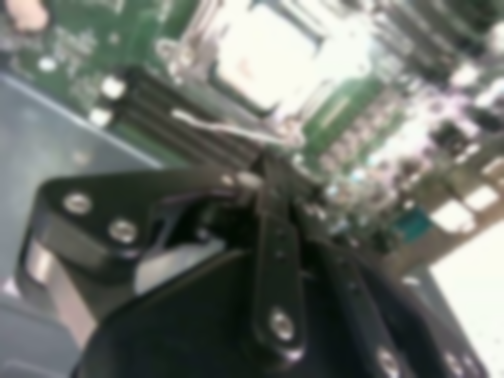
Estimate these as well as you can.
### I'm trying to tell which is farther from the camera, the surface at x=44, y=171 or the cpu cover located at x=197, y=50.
the surface at x=44, y=171

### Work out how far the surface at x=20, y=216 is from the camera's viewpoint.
256 mm

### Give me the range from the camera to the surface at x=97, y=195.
75 mm

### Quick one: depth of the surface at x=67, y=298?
66 mm

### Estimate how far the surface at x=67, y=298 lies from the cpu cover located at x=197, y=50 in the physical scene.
139 mm

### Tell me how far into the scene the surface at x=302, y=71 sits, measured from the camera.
169 mm

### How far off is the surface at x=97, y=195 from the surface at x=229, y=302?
40 mm

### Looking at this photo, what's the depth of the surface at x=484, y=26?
154 mm

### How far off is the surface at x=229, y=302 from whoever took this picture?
70 mm

